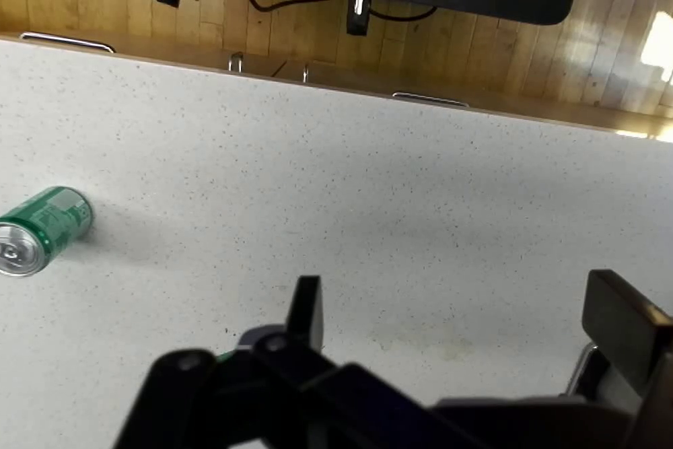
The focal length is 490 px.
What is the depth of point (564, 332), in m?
0.635
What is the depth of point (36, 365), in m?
0.601
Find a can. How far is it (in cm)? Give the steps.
Location: (37, 229)
Endpoints: (19, 205), (53, 260)
Size in pixels = √((53 − 19)² + (260 − 205)²) = 65 px
Physical size ≈ 6.1 cm
Distance from the camera = focal length × physical size ÷ size in pixels = 490 × 6.1 ÷ 65 = 46.0 cm
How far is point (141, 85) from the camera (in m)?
0.481
